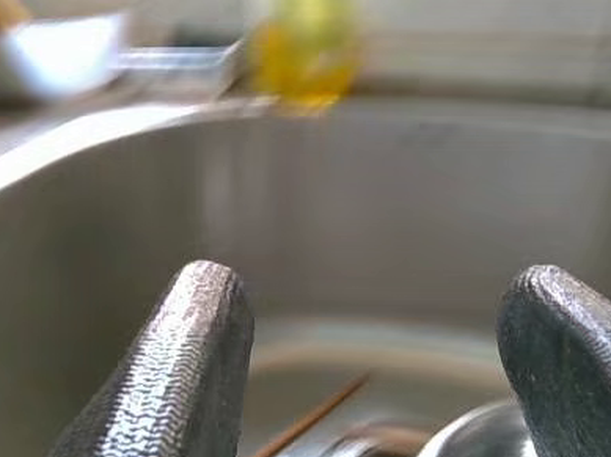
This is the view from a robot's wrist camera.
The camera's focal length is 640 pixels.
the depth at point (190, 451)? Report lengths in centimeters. Its depth is about 6.3 cm.
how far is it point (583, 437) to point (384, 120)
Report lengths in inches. I get 15.4 in.
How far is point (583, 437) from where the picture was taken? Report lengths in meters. 0.073 m.
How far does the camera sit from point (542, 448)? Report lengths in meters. Estimated at 0.087 m.
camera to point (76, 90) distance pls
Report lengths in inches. 18.7 in or so.
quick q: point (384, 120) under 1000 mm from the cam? Yep.
